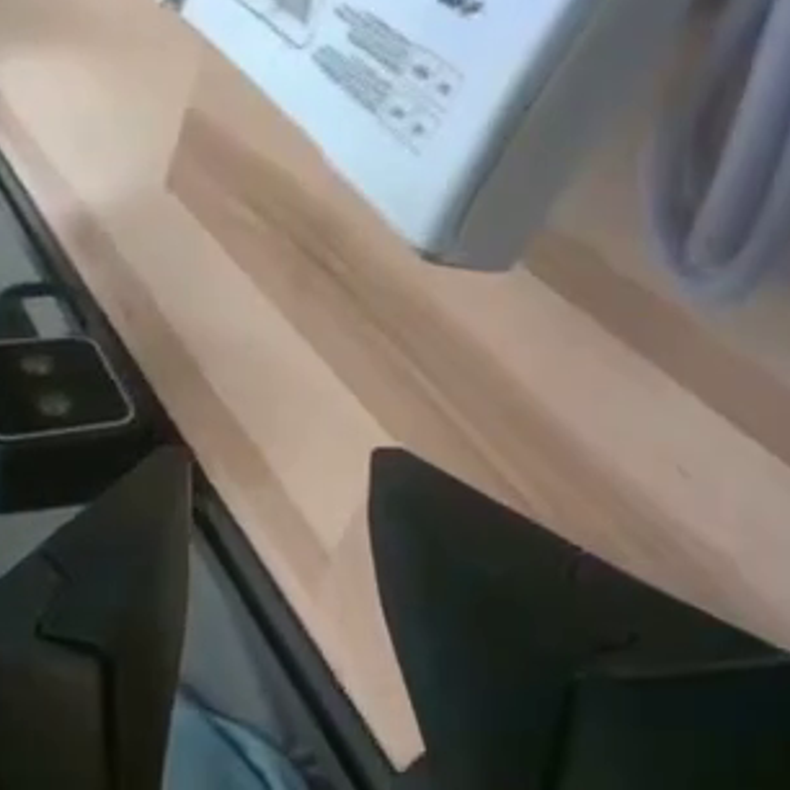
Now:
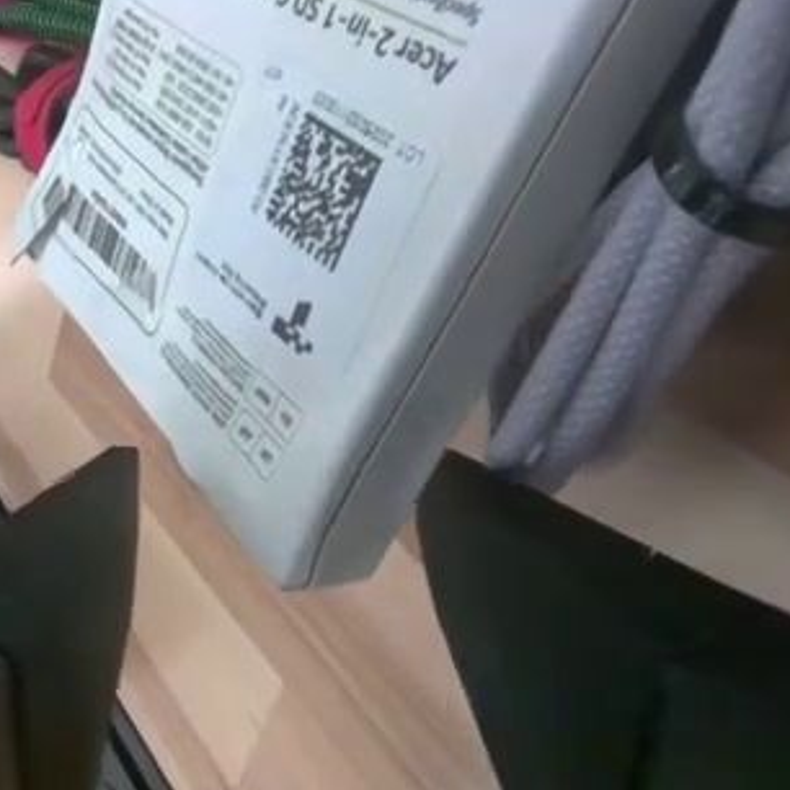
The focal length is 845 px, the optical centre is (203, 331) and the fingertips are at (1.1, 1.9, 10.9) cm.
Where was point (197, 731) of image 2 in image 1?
[306, 518]
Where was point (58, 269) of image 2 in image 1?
[206, 7]
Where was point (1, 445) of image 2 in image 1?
[114, 269]
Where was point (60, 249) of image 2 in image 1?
out of view
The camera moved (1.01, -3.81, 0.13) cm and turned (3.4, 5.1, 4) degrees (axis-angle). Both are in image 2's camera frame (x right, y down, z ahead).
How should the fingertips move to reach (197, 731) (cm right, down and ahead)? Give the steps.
Match in image 1: (306, 518)
Lens distortion: small
Corrected for the turn = (306, 518) rotated by (-3.4, -5.1, -4) degrees = (246, 565)
Disparity in y = 565 - 731 = -166 px
Pixels from centre = 565 - 331 = 234 px
Depth = (focal length * move down - pixels from centre * move ahead) / disparity = (845 * (-3.81) - 234 * 0.13) / (-166) = (-3219.45 - 30.42) / (-166) = -3249.87 / (-166) = 19.6 cm
Right of the camera = (x - centre x) * depth / focal length = (197 - 203) * 19.6 / 845 = -0.1 cm
Down from the camera = (y - centre y) * depth / focal length = (731 - 331) * 19.6 / 845 = 9.3 cm
Offset = (right, down, depth) - fingertips = (-0.1, 9.3, 19.6) - (1.1, 1.9, 10.9) = (-1.2, 7.4, 8.7) cm
Is that point where the fingertips would close? no
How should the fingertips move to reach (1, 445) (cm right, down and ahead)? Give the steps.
Match in image 1: (114, 269)
Lens distortion: small
Corrected for the turn = (114, 269) rotated by (-3.4, -5.1, -4) degrees = (35, 328)
Disparity in y = 328 - 445 = -117 px
Pixels from centre = 328 - 331 = -3 px
Depth = (focal length * move down - pixels from centre * move ahead) / disparity = (845 * (-3.81) - (-3) * 0.13) / (-117) = (-3219.45 - (-0.39)) / (-117) = -3219.06 / (-117) = 27.5 cm
Right of the camera = (x - centre x) * depth / focal length = (1 - 203) * 27.5 / 845 = -6.6 cm
Down from the camera = (y - centre y) * depth / focal length = (445 - 331) * 27.5 / 845 = 3.7 cm
Offset = (right, down, depth) - fingertips = (-6.6, 3.7, 27.5) - (1.1, 1.9, 10.9) = (-7.7, 1.8, 16.6) cm
Is that point where the fingertips would close? no
